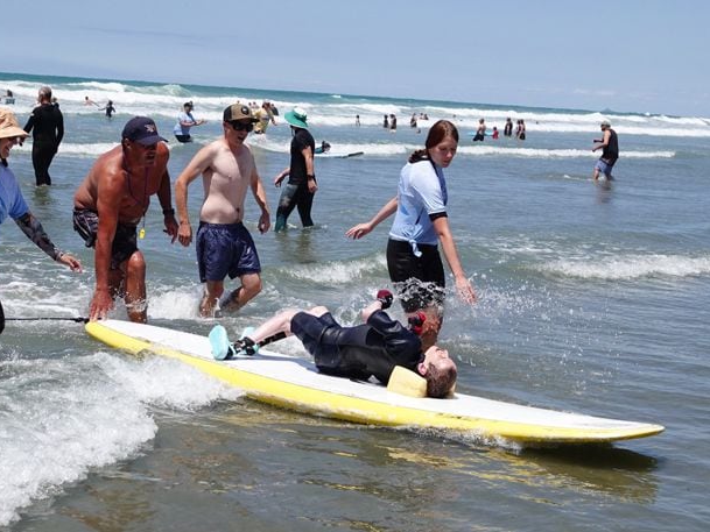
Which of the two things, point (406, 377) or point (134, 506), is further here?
point (406, 377)

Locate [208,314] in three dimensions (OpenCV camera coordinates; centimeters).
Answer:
(-122, 41, 843)

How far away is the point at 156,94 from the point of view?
66968mm

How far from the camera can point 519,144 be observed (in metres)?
47.1

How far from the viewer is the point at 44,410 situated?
550 centimetres

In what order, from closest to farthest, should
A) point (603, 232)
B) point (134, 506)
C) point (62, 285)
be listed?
1. point (134, 506)
2. point (62, 285)
3. point (603, 232)

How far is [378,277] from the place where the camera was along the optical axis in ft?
37.7

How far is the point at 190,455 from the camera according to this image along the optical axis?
17.4ft

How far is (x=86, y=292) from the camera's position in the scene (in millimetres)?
9702

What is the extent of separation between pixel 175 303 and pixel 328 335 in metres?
2.86

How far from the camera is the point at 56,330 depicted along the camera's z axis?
797cm

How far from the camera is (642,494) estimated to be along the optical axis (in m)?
5.28

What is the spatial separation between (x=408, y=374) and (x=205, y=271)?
7.38 feet

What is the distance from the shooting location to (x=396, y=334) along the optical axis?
6.33m

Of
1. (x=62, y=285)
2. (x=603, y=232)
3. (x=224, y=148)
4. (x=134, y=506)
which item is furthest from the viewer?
(x=603, y=232)

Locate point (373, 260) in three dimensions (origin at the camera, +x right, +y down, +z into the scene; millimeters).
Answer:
(222, -69, 12022)

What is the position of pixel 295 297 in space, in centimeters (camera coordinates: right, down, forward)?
(-60, 32, 1027)

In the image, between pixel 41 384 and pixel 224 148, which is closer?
pixel 41 384

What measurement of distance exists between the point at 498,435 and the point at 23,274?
6146 mm

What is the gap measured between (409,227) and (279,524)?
2724mm

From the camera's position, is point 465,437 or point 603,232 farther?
point 603,232

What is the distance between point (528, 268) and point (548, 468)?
22.7 ft

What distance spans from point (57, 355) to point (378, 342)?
7.75ft
